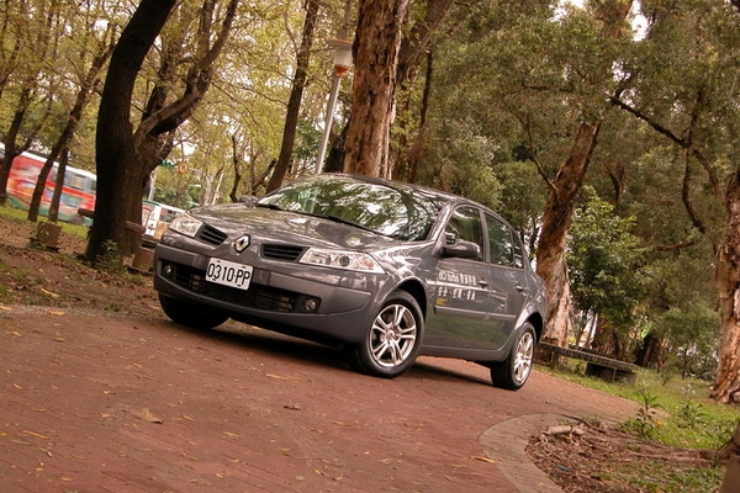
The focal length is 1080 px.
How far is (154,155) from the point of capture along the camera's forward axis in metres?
28.1

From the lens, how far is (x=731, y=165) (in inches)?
1020

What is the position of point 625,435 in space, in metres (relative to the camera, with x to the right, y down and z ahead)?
(2.16, 1.60, 9.11)

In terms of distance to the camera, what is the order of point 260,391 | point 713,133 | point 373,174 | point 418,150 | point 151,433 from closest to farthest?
point 151,433, point 260,391, point 373,174, point 713,133, point 418,150

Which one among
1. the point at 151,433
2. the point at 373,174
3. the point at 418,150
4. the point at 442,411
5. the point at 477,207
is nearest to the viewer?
the point at 151,433

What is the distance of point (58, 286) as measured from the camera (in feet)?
36.8

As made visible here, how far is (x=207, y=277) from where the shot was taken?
8.58 metres

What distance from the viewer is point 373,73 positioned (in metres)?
16.1

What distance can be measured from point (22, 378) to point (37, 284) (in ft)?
18.4

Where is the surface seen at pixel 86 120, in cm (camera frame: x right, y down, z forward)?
(-1570, -701, 5975)

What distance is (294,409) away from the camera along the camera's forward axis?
629cm

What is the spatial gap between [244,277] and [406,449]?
9.18 feet

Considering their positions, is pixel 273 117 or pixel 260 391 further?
pixel 273 117

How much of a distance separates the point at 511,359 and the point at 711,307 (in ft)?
121

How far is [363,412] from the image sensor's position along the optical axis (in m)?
6.84

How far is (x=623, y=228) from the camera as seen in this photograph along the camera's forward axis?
2883cm

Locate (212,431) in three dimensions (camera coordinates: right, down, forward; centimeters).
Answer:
(-75, 89, 516)

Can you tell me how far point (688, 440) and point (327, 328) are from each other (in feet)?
13.5

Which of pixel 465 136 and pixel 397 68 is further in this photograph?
pixel 465 136

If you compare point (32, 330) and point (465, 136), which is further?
point (465, 136)

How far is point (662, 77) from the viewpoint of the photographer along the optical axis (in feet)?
77.7

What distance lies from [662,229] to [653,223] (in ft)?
1.75

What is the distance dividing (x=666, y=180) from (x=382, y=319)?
3294cm
